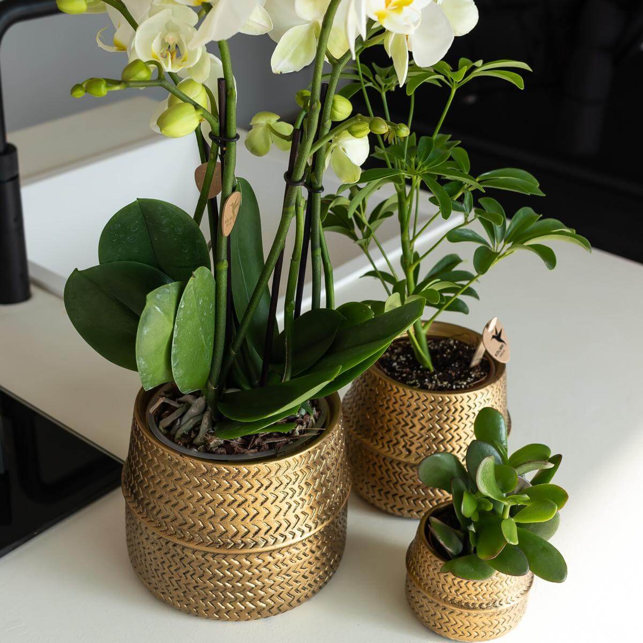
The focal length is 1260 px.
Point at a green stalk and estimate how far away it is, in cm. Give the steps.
Location: (222, 238)
Edges: (211, 405), (227, 43)
Size in the image = √((227 - 211)² + (405 - 43)²) = 362 px
Real size ≈ 23.8 cm
Depth = focal length × real size / size in the image = 1260 × 23.8 / 362 = 82.8 cm
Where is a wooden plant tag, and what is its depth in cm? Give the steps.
Location: (492, 343)
Edges: (476, 365), (499, 322)
Size in the image = √((499 - 476)² + (365 - 322)²) = 49 px
Real size ≈ 3.8 cm
Depth = focal length × real size / size in the image = 1260 × 3.8 / 49 = 97.7 cm
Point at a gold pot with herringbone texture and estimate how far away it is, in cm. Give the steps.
Location: (234, 522)
Edges: (126, 524), (344, 522)
Size in the image = √((344 - 126)² + (524 - 522)²) = 218 px
Real size ≈ 15.0 cm
Depth = focal length × real size / size in the image = 1260 × 15.0 / 218 = 86.7 cm
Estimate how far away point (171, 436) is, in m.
0.878
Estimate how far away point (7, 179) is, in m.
1.268
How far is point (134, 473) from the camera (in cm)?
88.5
